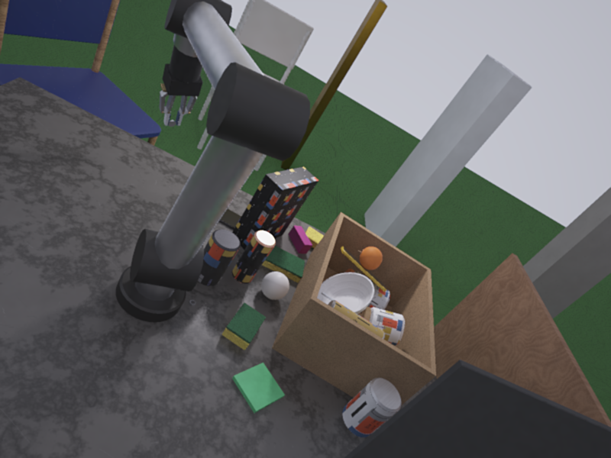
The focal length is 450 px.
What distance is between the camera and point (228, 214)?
123.1 centimetres

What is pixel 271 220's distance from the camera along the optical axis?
1147mm

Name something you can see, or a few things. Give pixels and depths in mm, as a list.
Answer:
- can (371,408): 859 mm
- box (275,204): 1088 mm
- block (299,240): 1280 mm

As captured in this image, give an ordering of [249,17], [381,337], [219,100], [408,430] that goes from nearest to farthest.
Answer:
[408,430] → [219,100] → [381,337] → [249,17]

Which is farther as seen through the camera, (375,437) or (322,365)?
(322,365)

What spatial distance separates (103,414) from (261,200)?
582 mm

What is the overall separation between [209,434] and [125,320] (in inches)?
10.25

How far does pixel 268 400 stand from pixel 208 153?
1.603 feet

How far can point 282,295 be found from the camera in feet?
3.438

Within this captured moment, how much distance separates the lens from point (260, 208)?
1.104 metres

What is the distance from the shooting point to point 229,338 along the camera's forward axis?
915 mm

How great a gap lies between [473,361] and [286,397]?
75.8 centimetres

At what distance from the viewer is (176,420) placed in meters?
0.738

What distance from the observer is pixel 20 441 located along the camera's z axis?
0.607 m

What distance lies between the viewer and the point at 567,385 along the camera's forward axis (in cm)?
106.7

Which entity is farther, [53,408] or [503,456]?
[53,408]

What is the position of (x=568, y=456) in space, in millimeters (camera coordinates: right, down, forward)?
(327, 282, 553)

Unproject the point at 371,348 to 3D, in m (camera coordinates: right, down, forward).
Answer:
(0.134, 0.242, 0.902)
